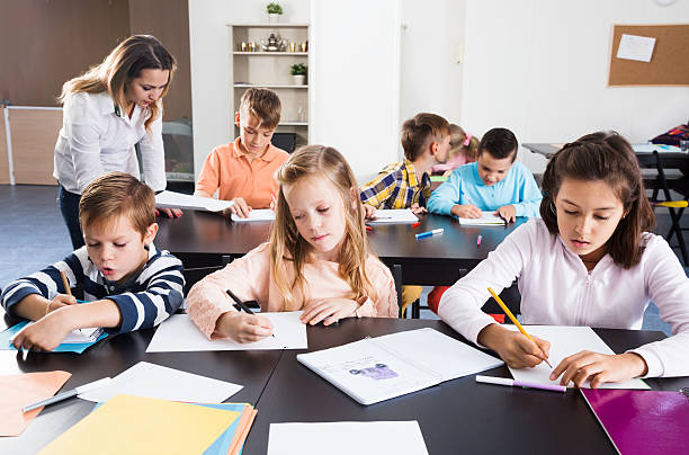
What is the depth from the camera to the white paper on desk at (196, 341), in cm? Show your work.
Opposite edges: (153, 335), (307, 331)
Real size across the line of sight ≈ 30.1 cm
Size in pixels = sqrt((307 - 153)^2 + (335 - 331)^2) = 154 px
Focal length ≈ 600 px
Depth = focal length * real size / size in pixels = 600 * 30.1 / 154 = 117.3 cm
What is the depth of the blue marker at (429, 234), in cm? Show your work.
Opposite edges: (415, 238), (443, 230)
Real size across the line of sight ≈ 10.6 cm
Size in pixels = sqrt((443 - 415)^2 + (238 - 230)^2) = 29 px
Depth = focal length * real size / size in pixels = 600 * 10.6 / 29 = 219.3 cm
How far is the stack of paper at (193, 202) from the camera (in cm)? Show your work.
Opposite edges: (154, 198), (232, 205)
Real size across the line of sight ≈ 32.4 cm
Size in pixels = sqrt((232 - 154)^2 + (205 - 198)^2) = 78 px
Depth = focal length * real size / size in pixels = 600 * 32.4 / 78 = 249.2 cm
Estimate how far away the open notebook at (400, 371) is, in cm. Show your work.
Opposite edges: (297, 356), (501, 364)
Real size across the line of sight ≈ 35.8 cm
Size in pixels = sqrt((501 - 297)^2 + (364 - 356)^2) = 204 px
Depth = focal length * real size / size in pixels = 600 * 35.8 / 204 = 105.3 cm
